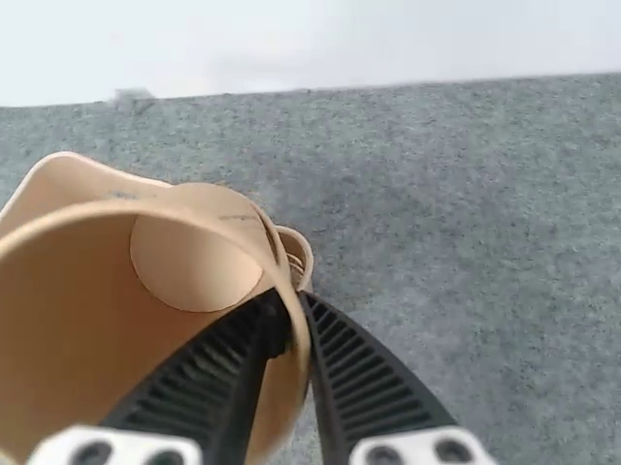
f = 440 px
the spot at pixel (281, 108) distance from lens:
43.1 centimetres
estimated depth of the spot at pixel (339, 107):
42.3 centimetres
the spot at pixel (172, 164) camera depth:
41.9 centimetres
range the spot at pixel (339, 107) to the spot at pixel (172, 164):
16.9 centimetres
direct distance the spot at pixel (338, 288)–the spot at pixel (40, 57):
34.4 centimetres
the spot at pixel (586, 157)–the spot at pixel (281, 108) distance:
27.7 centimetres
the spot at pixel (308, 446) depth estimate:
30.4 centimetres
the spot at pixel (40, 57) z distance from camera:
40.1 centimetres
